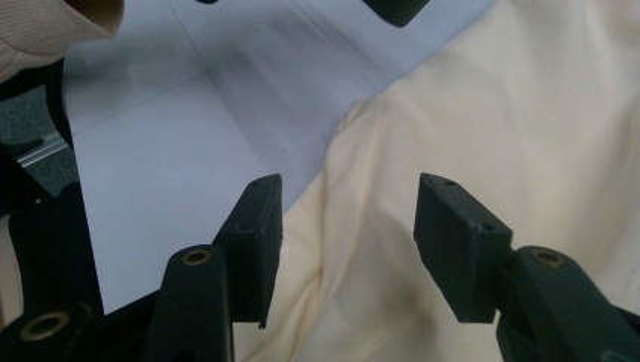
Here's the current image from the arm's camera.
Estimate the camera's range to the cloth seen at (529, 136).
(A) 18cm (B) 28cm
(A)
Compute the depth of pixel (41, 130) in camera coordinates.
(A) 55cm (B) 113cm (C) 232cm (D) 27cm
(B)
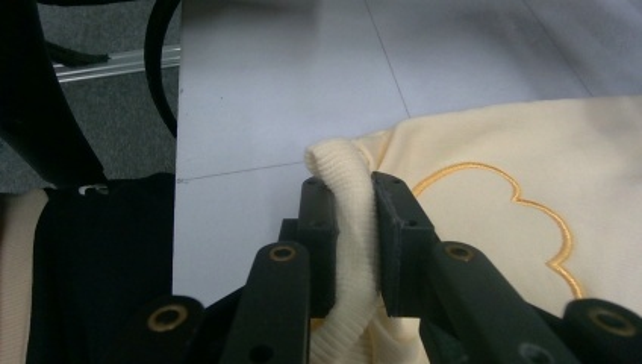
Estimate the camera's range to the ribbed cuff seen at (349, 228).
(A) 26cm (B) 15cm (C) 9cm (D) 44cm
(C)
Compute the depth of pixel (406, 46) in camera coordinates.
(A) 18cm (B) 11cm
(A)
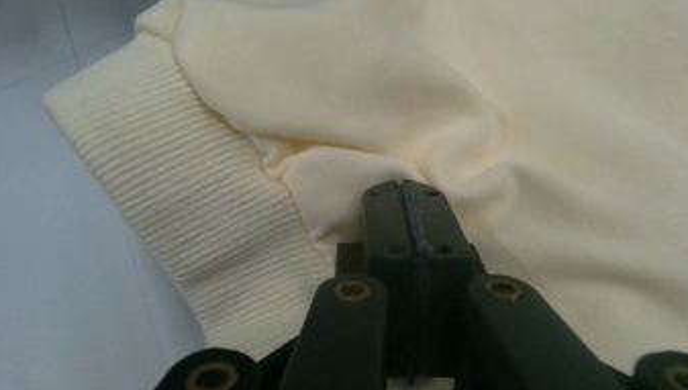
Estimate the camera's range to pixel (101, 217).
(A) 17cm (B) 7cm (C) 11cm (D) 4cm
(A)
Compute the depth of pixel (429, 305) in camera coordinates.
(A) 4cm (B) 8cm
(B)
